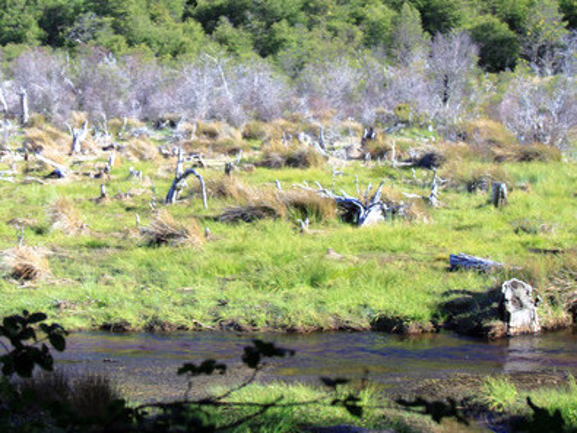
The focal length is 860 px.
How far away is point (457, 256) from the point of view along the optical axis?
14.6 meters

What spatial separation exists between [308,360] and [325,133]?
21346 mm

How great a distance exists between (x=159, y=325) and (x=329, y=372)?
296 cm

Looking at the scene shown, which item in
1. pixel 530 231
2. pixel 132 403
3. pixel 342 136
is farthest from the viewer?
pixel 342 136

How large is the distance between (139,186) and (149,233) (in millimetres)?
4997

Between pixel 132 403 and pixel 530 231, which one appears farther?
pixel 530 231

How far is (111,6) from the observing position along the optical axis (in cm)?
5969

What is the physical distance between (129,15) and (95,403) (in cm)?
5472

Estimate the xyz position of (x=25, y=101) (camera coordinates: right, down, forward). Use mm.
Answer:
(-11768, -5111, 37442)

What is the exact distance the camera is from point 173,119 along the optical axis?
39.1 m

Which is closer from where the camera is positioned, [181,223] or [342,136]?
[181,223]

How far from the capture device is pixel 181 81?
41.8 metres

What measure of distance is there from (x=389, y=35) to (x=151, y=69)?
19288mm

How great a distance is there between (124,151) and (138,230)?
11300 mm

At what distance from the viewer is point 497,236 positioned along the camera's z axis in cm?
1653

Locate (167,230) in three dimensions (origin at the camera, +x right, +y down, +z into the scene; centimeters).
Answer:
(-227, 26, 1596)

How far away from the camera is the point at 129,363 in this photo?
10.4m

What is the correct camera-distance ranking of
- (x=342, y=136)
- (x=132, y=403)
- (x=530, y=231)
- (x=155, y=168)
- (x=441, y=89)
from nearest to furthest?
(x=132, y=403) → (x=530, y=231) → (x=155, y=168) → (x=342, y=136) → (x=441, y=89)

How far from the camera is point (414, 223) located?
57.4 feet

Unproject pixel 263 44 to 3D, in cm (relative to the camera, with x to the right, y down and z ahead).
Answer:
(-171, -1187, 5868)

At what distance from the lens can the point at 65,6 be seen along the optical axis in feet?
199

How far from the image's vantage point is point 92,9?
60.6 meters
